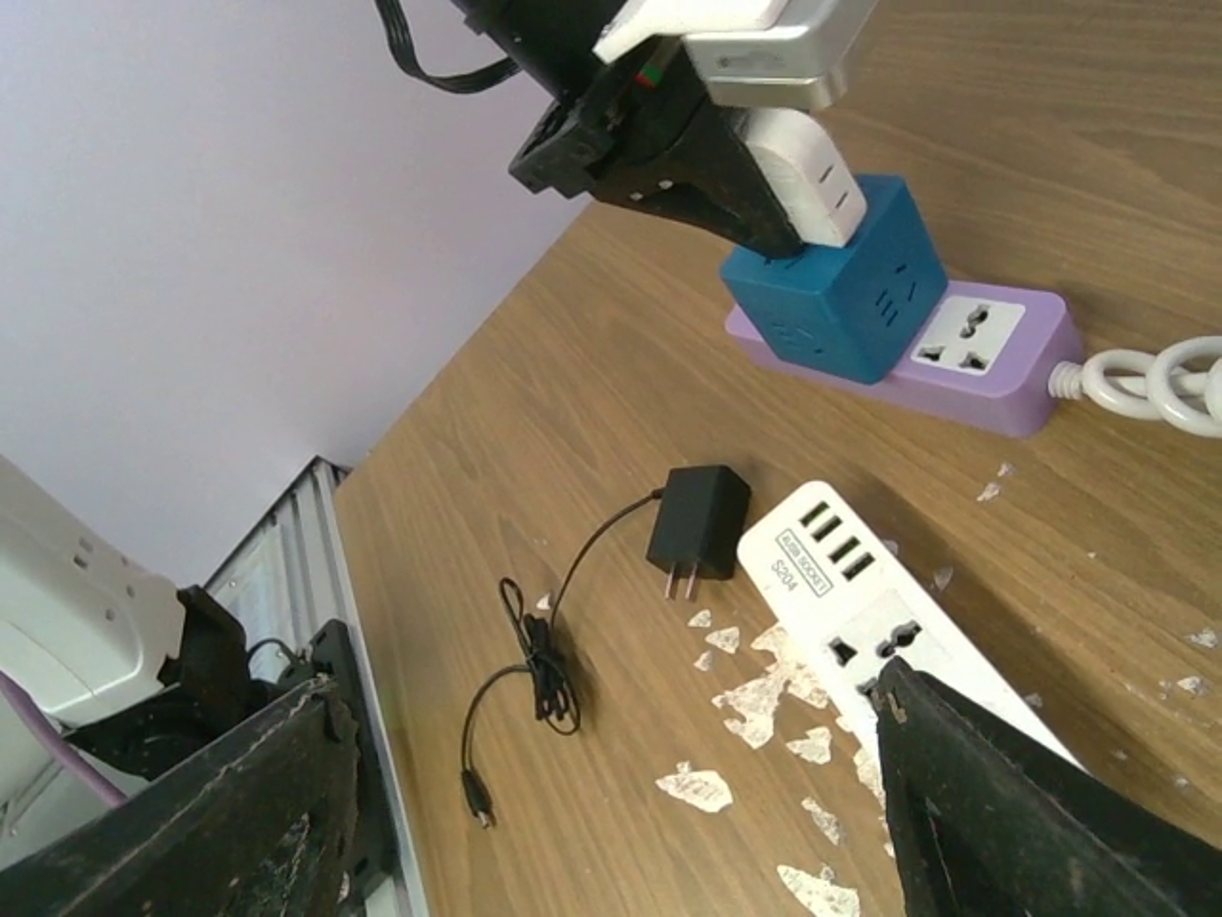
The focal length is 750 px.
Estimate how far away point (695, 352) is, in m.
0.443
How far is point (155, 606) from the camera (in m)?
0.361
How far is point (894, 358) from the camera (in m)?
0.308
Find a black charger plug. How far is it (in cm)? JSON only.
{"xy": [701, 514], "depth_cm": 34.3}
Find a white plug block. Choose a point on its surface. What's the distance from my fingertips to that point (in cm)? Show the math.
Where the fingertips would meet: at (617, 718), depth ≈ 9.6 cm
White plug block: at (799, 161), depth ≈ 24.0 cm
Ahead = object depth − fingertip depth = 24.0 − 9.6 = 14.4 cm
Right of the fingertips ≈ 5.9 cm
Down from the fingertips ≈ -13.0 cm
Total distance = √(ahead² + right² + down²) = √(14.4² + 5.9² + (-13.0)²) = 20.3 cm
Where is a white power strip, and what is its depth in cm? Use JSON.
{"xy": [846, 600], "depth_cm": 27.3}
